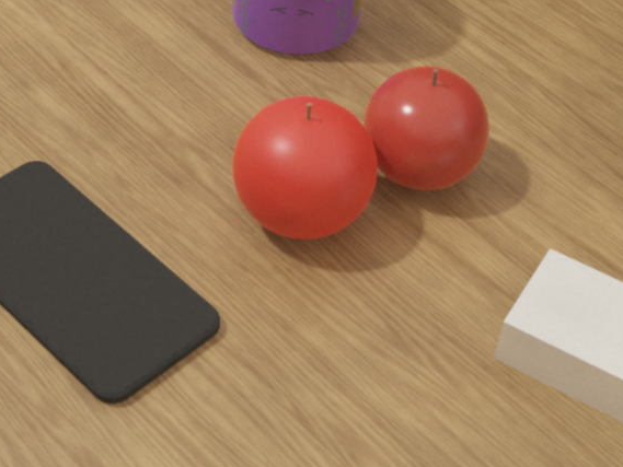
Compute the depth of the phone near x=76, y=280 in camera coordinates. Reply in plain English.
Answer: I'd estimate 0.653 m.
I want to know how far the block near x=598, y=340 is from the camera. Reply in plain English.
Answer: It's roughly 0.617 m from the lens.
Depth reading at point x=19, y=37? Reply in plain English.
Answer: Close to 0.790 m.
